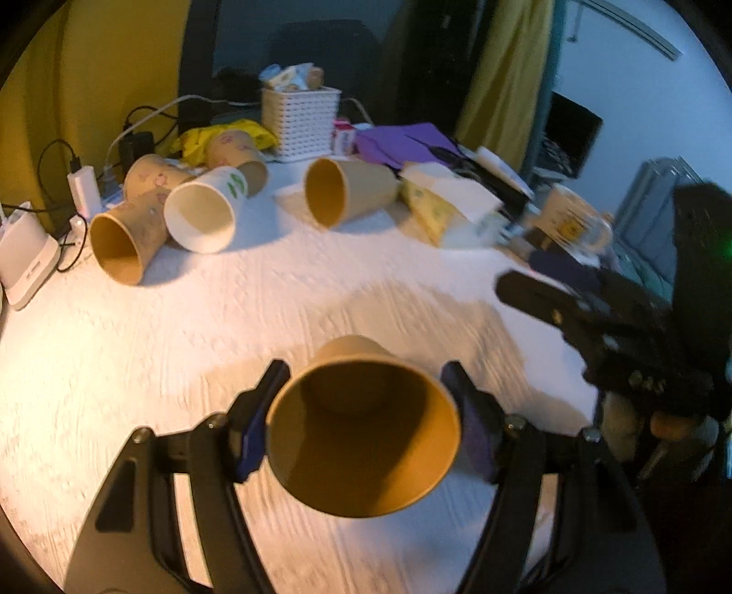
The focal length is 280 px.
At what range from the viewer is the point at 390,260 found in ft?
0.88

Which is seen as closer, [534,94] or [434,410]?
[434,410]

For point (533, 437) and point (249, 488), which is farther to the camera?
point (249, 488)

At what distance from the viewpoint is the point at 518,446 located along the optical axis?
61 millimetres

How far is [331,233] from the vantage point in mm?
282

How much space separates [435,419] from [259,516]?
0.370 feet

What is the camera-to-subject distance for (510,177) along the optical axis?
395mm

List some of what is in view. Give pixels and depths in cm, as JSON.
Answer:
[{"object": "white basket", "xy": [300, 121], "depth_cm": 34.9}, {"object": "cup", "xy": [364, 434], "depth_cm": 12.8}, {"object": "white worktop", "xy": [183, 329], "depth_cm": 17.8}]

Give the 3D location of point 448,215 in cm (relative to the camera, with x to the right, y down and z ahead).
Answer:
(8.6, -8.3, 27.2)

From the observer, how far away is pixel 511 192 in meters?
0.40

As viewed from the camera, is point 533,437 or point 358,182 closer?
point 533,437

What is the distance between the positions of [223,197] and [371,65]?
0.81 m

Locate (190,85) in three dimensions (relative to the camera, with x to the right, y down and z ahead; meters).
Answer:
(-0.261, -0.316, 0.269)

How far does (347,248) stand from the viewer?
27.0 cm

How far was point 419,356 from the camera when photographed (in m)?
0.20

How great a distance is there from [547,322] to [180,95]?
0.49 meters

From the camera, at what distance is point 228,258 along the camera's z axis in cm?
23.4

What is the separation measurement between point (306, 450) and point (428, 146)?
0.50 m
